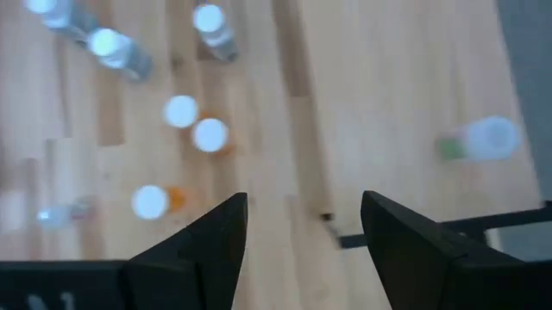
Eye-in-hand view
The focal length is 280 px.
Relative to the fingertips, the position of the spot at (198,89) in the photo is higher.
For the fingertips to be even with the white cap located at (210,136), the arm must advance 26.2 cm.
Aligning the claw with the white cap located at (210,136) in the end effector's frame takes 10.4 cm left and 4.9 cm down.
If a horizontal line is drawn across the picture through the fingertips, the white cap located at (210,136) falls above it.
